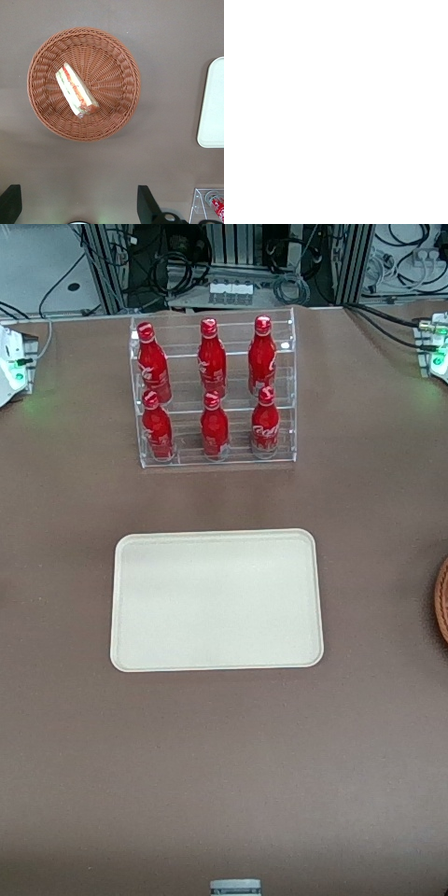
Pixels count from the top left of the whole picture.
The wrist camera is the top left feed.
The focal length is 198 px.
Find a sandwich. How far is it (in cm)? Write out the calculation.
Pixel: (76, 89)
Edges: (65, 97), (84, 84)
Size in pixels = √((84 − 65)² + (97 − 84)²) = 23 px
True size ≈ 5.7 cm
Depth = focal length × true size / size in pixels = 198 × 5.7 / 23 = 49.1 cm
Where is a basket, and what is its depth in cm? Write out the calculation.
Pixel: (48, 114)
Edges: (83, 27), (83, 141)
Size in pixels = 141 − 27 = 114 px
True size ≈ 29.0 cm
Depth = focal length × true size / size in pixels = 198 × 29.0 / 114 = 50.4 cm
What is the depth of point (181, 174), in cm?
64.3
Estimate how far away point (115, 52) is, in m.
0.506
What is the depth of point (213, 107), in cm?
57.1
